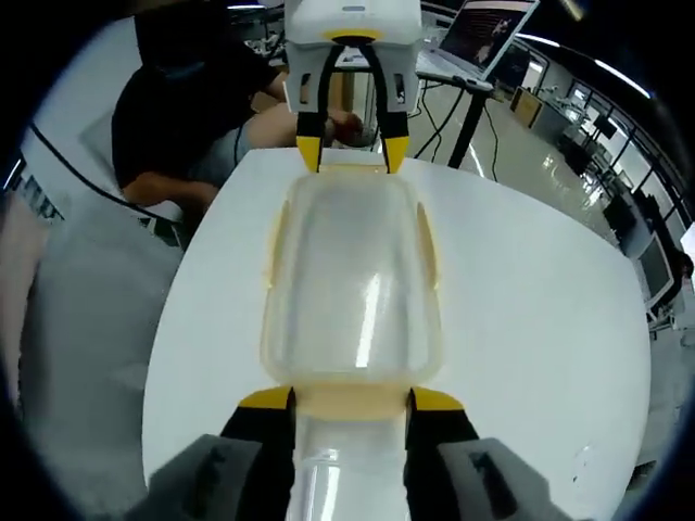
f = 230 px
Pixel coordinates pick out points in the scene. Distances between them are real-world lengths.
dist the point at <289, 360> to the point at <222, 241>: 6.4 inches
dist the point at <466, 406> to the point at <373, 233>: 8.0 inches
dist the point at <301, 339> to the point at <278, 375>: 1.5 inches
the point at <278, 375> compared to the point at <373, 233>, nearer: The point at <278, 375>
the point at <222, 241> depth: 9.5 inches
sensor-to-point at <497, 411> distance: 6.4 inches
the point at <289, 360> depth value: 7.3 inches
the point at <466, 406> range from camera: 6.7 inches
